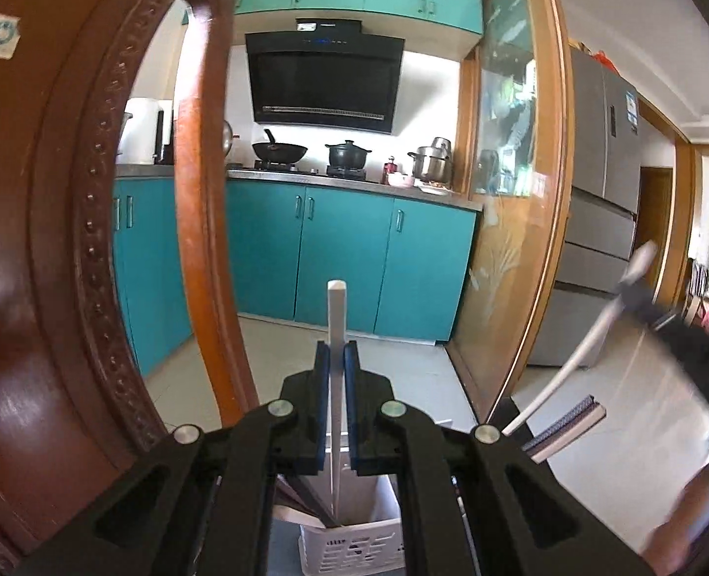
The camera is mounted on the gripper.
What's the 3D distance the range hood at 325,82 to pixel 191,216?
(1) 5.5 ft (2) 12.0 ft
(1)
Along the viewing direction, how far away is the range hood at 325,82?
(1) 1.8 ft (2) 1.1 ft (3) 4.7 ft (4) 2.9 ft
(3)
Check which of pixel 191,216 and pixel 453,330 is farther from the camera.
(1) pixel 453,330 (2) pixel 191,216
(1)
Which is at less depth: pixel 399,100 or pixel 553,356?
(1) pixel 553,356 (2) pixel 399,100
(1)
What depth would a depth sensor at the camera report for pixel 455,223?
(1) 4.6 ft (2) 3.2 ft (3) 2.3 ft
(1)
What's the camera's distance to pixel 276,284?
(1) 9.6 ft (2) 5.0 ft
(2)
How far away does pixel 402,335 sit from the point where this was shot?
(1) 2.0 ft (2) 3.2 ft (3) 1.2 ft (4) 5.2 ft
(4)
